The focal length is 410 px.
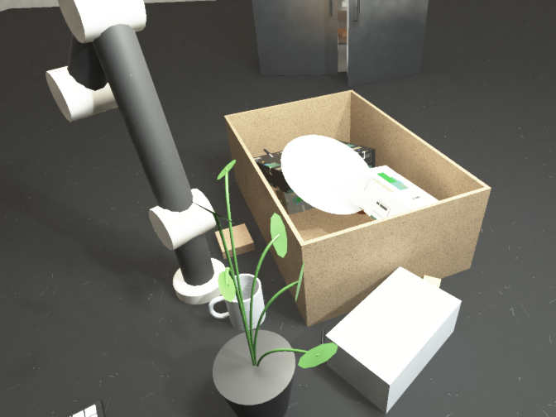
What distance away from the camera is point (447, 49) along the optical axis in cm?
220.4

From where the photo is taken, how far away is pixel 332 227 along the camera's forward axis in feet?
3.49

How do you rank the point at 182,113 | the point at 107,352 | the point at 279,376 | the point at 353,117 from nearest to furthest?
the point at 279,376, the point at 107,352, the point at 353,117, the point at 182,113

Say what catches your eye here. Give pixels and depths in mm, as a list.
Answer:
- box (239,238): 1029 mm
- mug (234,307): 796 mm
- plate (323,172): 1022 mm

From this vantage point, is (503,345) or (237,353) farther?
(503,345)

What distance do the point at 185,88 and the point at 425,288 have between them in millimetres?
1626

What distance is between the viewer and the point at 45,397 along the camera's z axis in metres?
0.76

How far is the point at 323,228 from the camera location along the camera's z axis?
106.3 cm

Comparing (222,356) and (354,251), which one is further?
(354,251)

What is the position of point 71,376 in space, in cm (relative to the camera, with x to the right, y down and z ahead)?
(-38.6, 31.4, 79.3)

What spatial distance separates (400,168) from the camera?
1.07 metres

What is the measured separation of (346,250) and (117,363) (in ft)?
1.60

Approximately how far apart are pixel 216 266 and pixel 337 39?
4.830ft

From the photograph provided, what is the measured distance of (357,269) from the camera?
2.548 ft

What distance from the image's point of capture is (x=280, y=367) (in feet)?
2.07

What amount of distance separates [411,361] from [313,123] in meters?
0.80

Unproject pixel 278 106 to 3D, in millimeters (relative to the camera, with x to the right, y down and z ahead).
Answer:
(2, -296, 1189)

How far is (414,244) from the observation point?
793 millimetres
